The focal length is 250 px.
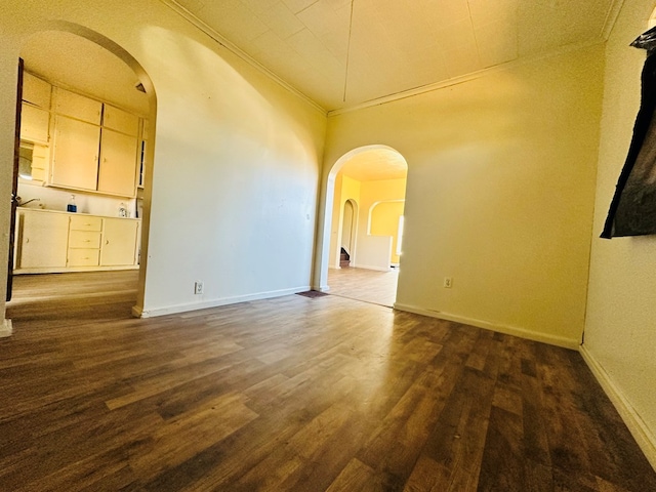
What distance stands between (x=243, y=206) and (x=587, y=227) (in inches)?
131

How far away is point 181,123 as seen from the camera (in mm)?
2314

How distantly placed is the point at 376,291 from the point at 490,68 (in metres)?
3.22

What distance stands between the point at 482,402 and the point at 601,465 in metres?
0.44

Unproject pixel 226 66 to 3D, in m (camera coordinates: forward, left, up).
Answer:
(2.60, 1.05, 1.85)

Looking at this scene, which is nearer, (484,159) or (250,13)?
(250,13)

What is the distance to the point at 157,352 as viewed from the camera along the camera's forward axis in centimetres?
164

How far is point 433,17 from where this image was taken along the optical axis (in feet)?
6.81

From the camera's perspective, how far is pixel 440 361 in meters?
1.81

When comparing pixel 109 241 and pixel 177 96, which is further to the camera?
pixel 109 241

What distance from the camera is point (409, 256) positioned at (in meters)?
3.10

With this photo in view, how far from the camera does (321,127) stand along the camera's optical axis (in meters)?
3.86

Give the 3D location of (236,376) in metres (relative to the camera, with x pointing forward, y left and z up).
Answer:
(1.43, 0.52, -0.74)

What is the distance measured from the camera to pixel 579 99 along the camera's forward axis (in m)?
2.26

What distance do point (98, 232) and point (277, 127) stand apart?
344 cm

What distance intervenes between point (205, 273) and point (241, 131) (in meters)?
1.57

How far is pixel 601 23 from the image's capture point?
2029mm

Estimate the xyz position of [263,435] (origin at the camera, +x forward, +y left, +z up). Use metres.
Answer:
(1.01, 0.26, -0.76)

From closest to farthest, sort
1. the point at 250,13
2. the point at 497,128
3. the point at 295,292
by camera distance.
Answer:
the point at 250,13 → the point at 497,128 → the point at 295,292

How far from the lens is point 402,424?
1.13 m

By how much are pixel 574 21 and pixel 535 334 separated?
266cm

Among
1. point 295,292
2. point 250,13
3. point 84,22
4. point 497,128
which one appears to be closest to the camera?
point 84,22

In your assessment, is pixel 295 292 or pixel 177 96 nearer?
pixel 177 96
